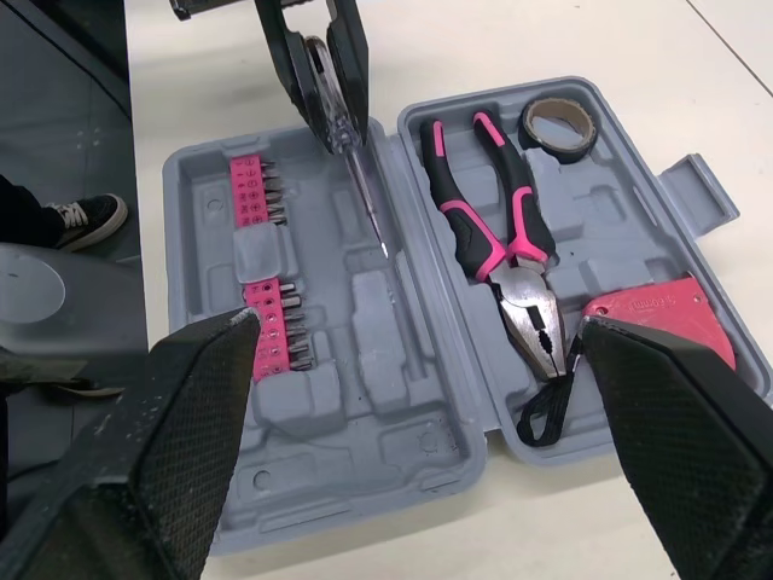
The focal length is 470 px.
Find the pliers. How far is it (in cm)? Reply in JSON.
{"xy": [511, 268], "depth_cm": 22.2}
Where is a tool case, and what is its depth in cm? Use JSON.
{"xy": [375, 431], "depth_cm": 19.9}
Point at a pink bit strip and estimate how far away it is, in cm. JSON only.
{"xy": [261, 295], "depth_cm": 21.7}
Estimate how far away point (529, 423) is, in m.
0.197
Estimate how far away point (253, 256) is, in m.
0.225
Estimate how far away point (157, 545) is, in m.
0.060
